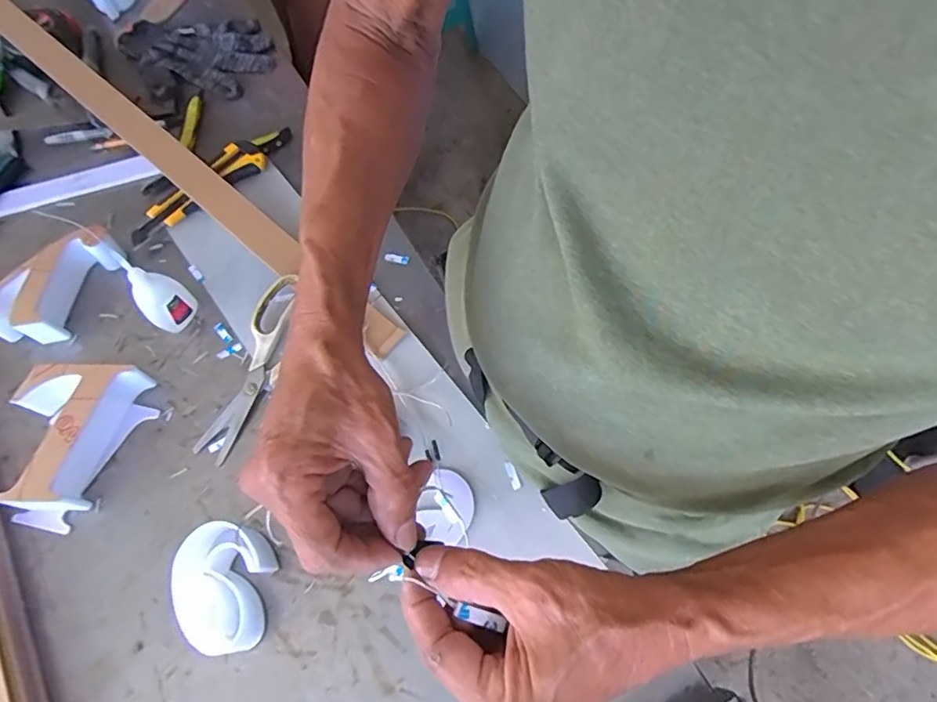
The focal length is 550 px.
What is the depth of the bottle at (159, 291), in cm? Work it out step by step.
Edge pixels: (119, 261), (196, 312)
True span ~ 8.9 cm
Apparent span = sqrt((196 - 119)**2 + (312 - 261)**2) = 92 px
Depth = focal length * true span / apparent span = 550 * 8.9 / 92 = 53.2 cm
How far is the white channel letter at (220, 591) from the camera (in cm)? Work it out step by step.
Edge pixels: (220, 520), (220, 656)
True span ~ 10.8 cm
Apparent span = 656 - 520 = 136 px
Depth = focal length * true span / apparent span = 550 * 10.8 / 136 = 43.7 cm
